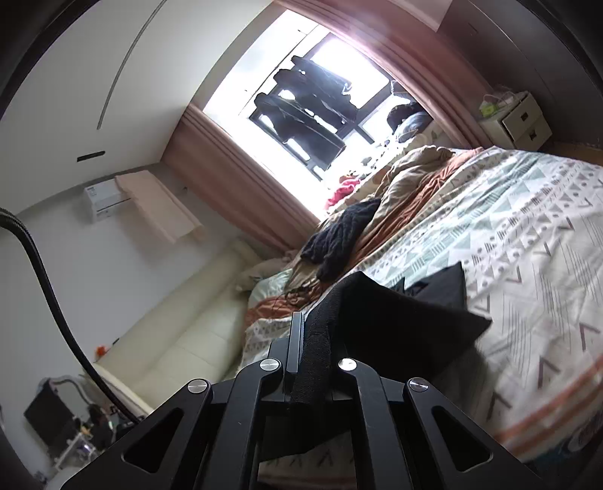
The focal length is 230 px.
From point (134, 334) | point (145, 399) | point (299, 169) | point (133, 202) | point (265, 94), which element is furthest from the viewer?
point (299, 169)

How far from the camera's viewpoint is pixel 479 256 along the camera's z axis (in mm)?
416

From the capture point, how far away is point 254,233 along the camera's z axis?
2.13m

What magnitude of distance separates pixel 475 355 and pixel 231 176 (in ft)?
6.86

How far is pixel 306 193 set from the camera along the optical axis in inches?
82.03

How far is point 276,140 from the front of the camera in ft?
8.82

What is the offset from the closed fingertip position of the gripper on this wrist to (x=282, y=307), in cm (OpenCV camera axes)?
(-12.7, 24.6, 121.3)

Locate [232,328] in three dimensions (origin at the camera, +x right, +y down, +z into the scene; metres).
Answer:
(-0.502, 0.494, 1.537)

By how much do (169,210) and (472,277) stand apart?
81.60 inches

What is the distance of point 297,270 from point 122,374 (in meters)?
1.32

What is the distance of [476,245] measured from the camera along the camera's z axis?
0.45 m

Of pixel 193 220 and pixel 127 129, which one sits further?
pixel 193 220

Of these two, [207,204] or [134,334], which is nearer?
[134,334]

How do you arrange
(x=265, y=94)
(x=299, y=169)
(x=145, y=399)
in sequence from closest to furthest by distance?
(x=145, y=399) < (x=265, y=94) < (x=299, y=169)

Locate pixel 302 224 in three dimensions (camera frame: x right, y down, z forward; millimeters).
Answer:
(-9, -288, 1961)

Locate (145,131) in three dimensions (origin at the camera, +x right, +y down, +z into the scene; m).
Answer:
(-1.370, -1.098, 1.430)

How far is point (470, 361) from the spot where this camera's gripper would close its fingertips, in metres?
0.30

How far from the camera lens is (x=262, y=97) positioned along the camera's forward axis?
6.482 ft

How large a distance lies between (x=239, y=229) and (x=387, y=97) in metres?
2.20

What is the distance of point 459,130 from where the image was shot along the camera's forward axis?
114.4cm

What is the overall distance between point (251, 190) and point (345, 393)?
2035 mm

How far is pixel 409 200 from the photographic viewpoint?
102.4cm

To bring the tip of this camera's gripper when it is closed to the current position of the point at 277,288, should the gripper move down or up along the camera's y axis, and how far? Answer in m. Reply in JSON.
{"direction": "down", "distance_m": 0.156}

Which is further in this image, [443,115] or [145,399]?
[443,115]

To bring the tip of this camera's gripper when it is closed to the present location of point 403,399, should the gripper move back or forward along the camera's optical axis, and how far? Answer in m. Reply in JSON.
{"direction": "back", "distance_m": 0.064}

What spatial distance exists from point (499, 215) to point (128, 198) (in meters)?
2.38

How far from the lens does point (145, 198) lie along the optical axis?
5.169ft
